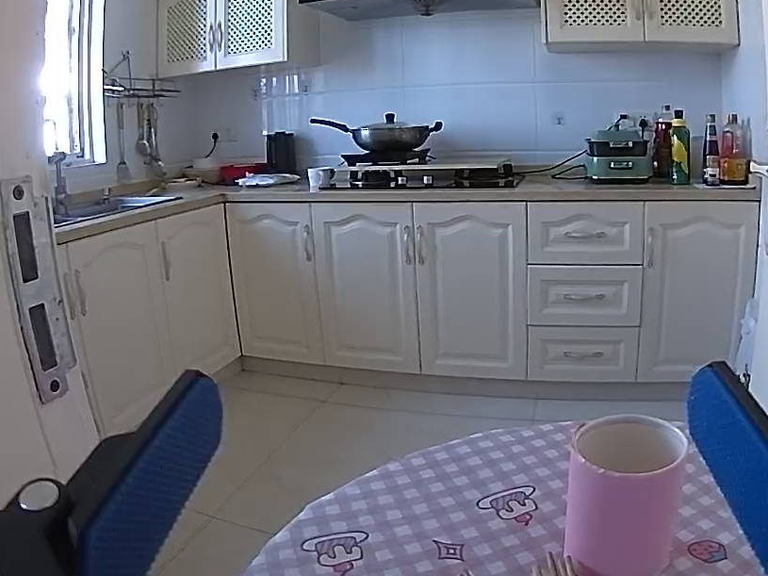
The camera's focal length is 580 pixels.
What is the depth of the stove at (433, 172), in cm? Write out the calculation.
Actual span ≈ 70.3 cm
Edges: (335, 172), (514, 172)
Apparent span = 514 - 335 = 179 px
Distance from the camera = focal length * actual span / apparent span = 580 * 70.3 / 179 = 227.8 cm
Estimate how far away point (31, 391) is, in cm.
27.2
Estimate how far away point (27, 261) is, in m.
0.283
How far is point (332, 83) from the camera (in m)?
2.591
